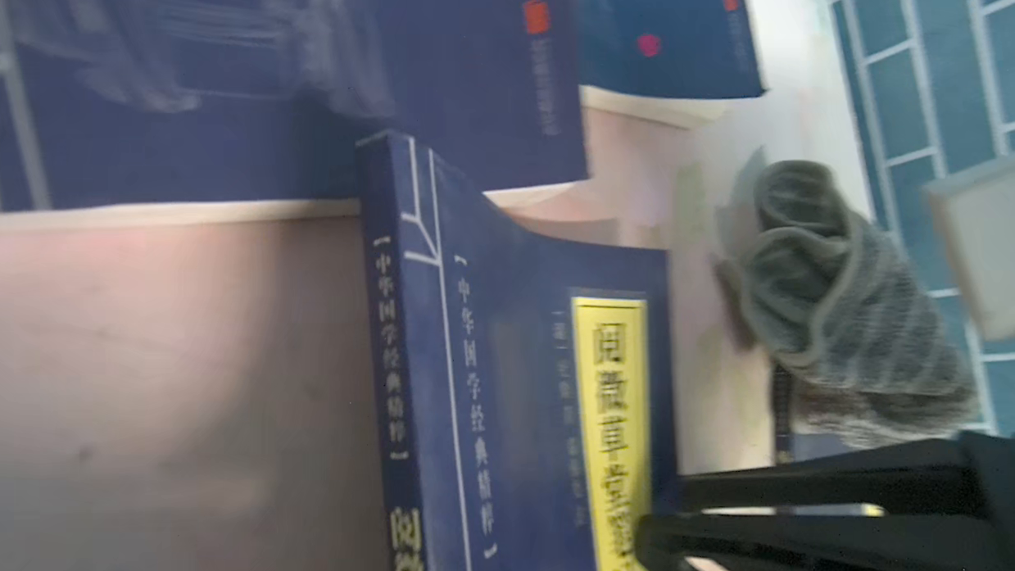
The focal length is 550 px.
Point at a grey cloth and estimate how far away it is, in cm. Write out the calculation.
Position in the image: (838, 308)
Edge pixels: (770, 352), (910, 271)
Size in pixels = √((910 − 770)² + (352 − 271)²) = 162 px
Physical size ≈ 7.5 cm
Depth = focal length × physical size ÷ size in pixels = 550 × 7.5 ÷ 162 = 25.5 cm
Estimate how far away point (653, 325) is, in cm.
19.6
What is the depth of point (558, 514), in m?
0.14
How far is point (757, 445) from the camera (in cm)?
25.5
